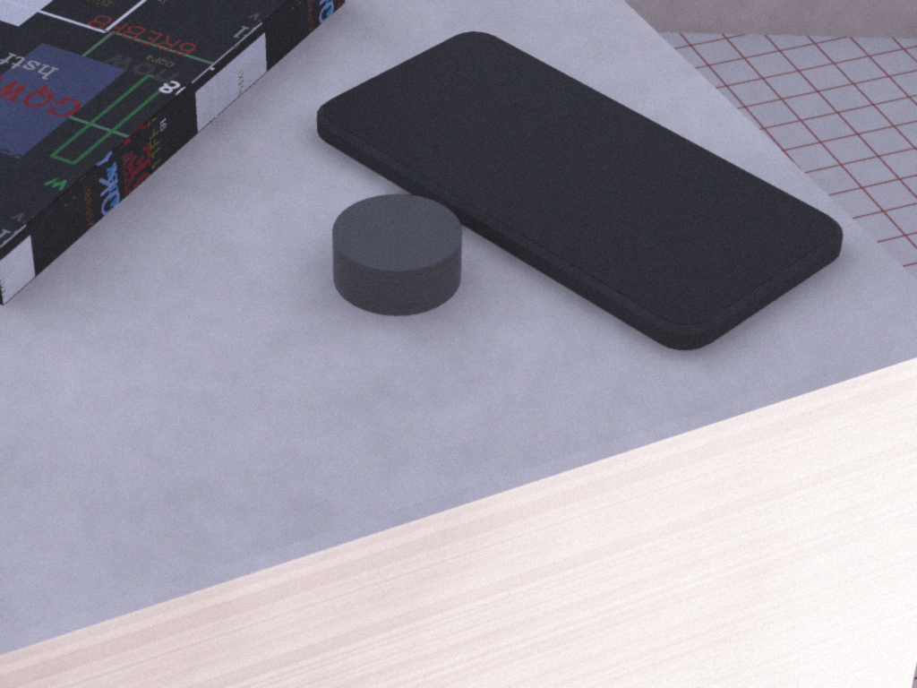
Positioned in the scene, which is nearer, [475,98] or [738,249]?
[738,249]

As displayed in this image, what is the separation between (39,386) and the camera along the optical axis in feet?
1.99

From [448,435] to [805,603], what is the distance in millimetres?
130

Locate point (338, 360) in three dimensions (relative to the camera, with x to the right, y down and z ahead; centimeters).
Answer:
(-3.1, 0.4, 61.8)

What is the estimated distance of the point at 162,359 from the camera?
24.29 inches

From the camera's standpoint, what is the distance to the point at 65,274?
645 millimetres

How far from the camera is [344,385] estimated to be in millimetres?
610

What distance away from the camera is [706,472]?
0.61 metres

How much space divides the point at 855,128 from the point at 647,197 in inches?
102.25

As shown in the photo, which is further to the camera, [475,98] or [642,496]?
[475,98]

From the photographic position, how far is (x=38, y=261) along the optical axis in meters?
0.64

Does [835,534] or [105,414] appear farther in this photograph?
[835,534]

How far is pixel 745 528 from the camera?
0.63 meters

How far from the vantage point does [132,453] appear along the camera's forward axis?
588 millimetres

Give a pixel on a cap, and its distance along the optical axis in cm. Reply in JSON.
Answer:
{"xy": [397, 254], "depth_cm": 62.9}

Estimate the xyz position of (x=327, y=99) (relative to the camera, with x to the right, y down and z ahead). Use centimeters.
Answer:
(-3.9, -7.3, 71.4)

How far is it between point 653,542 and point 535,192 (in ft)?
0.36
